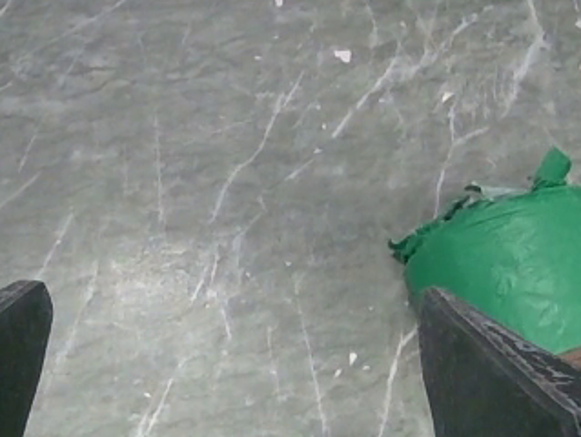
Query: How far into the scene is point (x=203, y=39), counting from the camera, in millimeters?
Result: It's roughly 527 mm from the lens.
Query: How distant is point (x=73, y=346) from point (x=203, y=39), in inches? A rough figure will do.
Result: I'd say 10 in.
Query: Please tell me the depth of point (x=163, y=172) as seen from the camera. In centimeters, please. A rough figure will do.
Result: Somewhere near 48 cm.
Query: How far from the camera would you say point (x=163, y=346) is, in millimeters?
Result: It's roughly 437 mm from the lens.
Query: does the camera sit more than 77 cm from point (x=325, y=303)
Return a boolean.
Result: False
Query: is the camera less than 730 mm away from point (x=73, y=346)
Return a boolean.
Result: True
